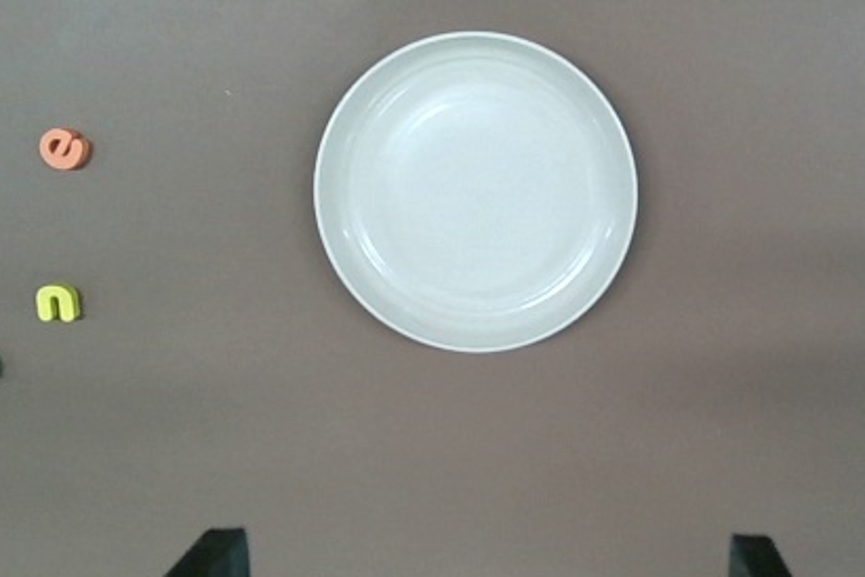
- How wide should I open the fingers to get around the beige plate? Measure in millimetres. Answer in JSON.
- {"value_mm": 199}
